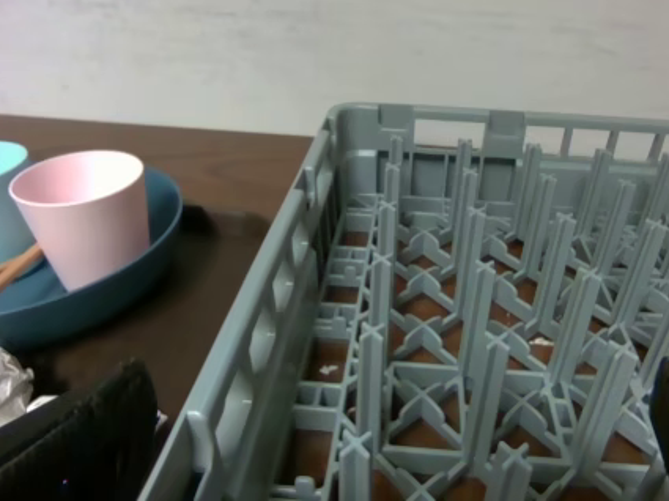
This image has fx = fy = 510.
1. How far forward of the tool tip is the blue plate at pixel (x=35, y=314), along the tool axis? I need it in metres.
About 0.16 metres, forward only.
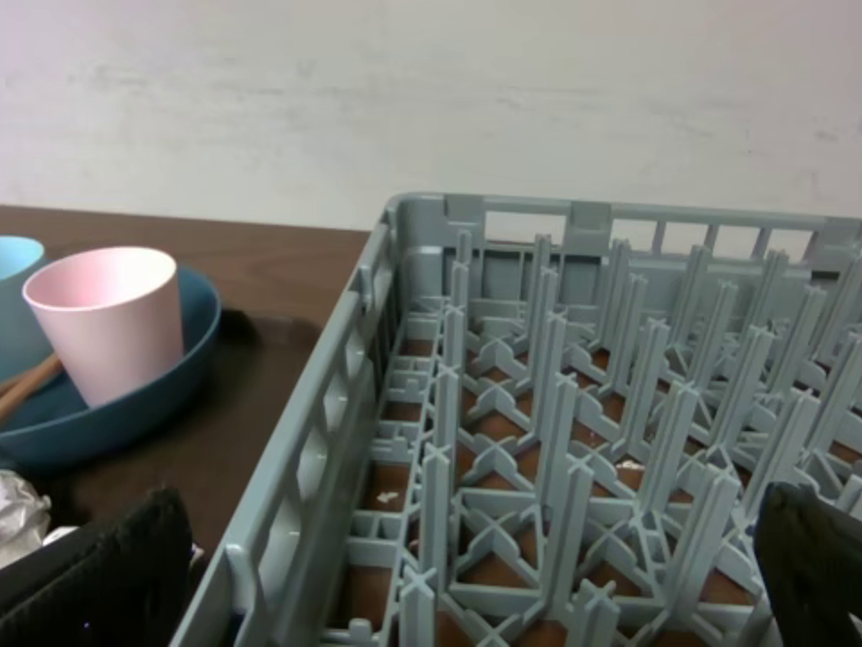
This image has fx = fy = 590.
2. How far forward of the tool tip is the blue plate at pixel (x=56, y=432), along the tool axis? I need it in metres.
About 0.16 metres, forward only.
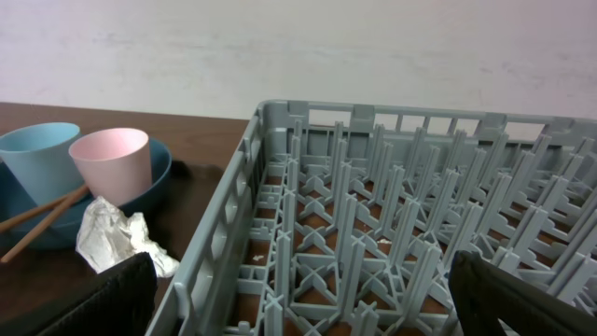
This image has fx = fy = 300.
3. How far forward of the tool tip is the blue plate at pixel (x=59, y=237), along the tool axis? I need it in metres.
About 0.16 metres, forward only.
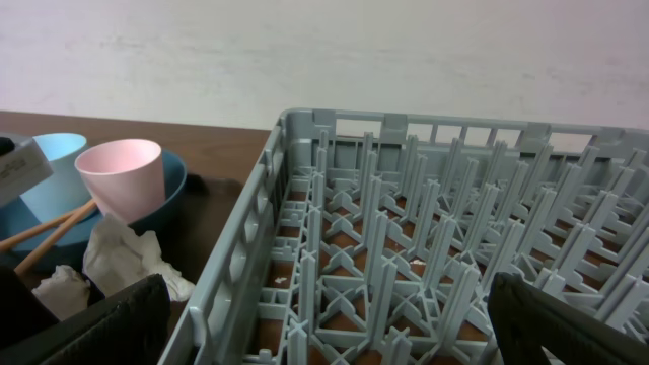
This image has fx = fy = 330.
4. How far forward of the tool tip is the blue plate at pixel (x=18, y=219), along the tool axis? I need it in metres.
About 0.23 metres, forward only.
